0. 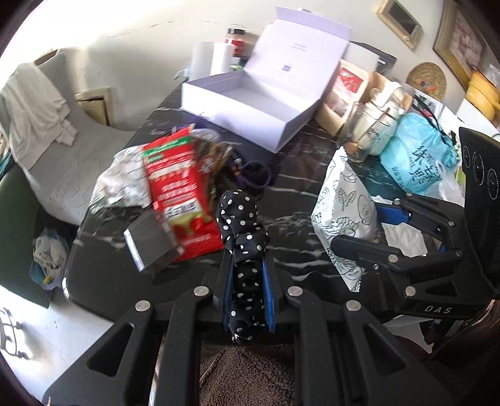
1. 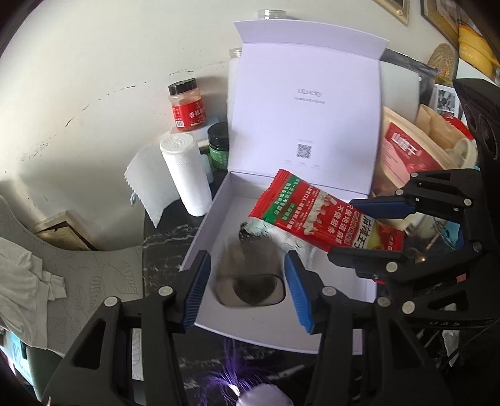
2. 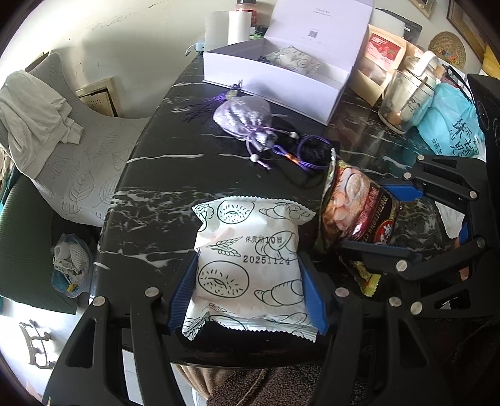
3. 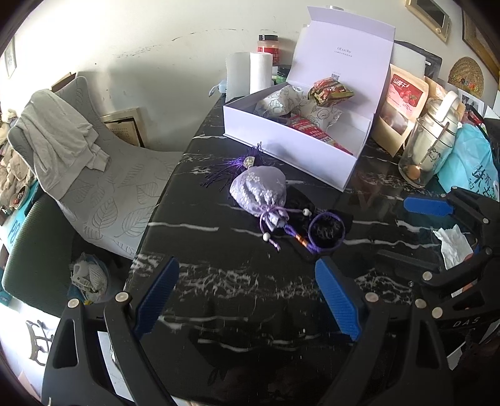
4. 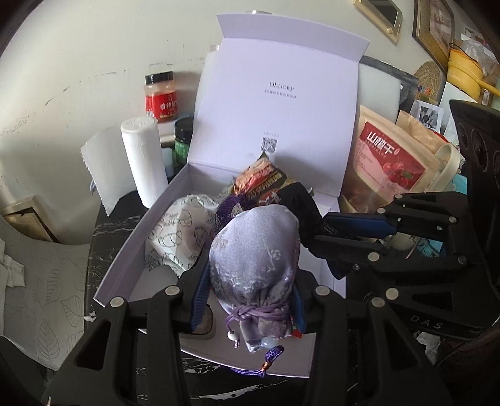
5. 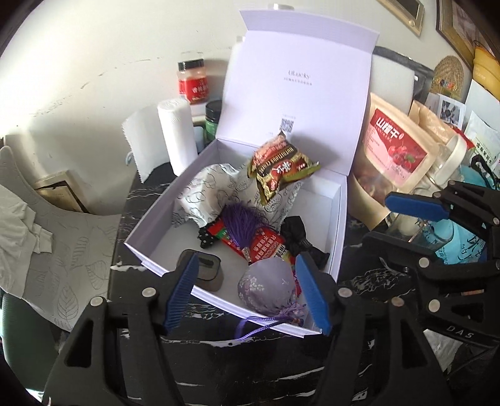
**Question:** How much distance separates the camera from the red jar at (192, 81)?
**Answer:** 35.7 cm

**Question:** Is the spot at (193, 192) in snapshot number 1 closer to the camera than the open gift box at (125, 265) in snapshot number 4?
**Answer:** no

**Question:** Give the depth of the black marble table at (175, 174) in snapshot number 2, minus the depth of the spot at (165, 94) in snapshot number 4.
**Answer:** -13.7 cm

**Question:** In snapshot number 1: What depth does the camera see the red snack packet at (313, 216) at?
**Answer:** 13.7 cm

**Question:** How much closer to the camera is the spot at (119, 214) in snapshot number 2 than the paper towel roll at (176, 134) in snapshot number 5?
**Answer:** 11.6 cm

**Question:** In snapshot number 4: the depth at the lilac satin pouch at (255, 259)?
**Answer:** 8.4 cm

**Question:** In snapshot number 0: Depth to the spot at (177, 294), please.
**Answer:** 15.8 cm

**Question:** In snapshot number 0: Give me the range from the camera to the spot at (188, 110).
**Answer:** 35.2 cm

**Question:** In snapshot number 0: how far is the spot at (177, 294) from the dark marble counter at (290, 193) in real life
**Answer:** 19.2 cm

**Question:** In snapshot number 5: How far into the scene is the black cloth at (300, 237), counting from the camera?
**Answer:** 24.4 cm

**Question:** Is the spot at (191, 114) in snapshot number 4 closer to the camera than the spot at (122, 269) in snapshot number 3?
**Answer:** yes

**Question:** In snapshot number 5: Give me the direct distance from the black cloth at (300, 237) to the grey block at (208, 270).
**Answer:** 12.7 cm

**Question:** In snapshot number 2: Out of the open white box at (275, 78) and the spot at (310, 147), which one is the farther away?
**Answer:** the open white box at (275, 78)

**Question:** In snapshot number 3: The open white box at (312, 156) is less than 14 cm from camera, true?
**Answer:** no

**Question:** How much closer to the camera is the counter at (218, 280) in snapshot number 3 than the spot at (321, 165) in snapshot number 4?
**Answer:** 6.9 cm

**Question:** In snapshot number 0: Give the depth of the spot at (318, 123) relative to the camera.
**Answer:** 43.2 cm

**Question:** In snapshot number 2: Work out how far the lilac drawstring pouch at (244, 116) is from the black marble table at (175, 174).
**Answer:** 9.1 cm

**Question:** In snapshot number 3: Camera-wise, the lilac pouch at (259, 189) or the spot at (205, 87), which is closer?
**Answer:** the lilac pouch at (259, 189)

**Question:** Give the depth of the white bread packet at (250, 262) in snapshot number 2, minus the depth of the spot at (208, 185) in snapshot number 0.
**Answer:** -10.5 cm

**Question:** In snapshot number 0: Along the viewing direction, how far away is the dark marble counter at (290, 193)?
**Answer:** 26.5 cm

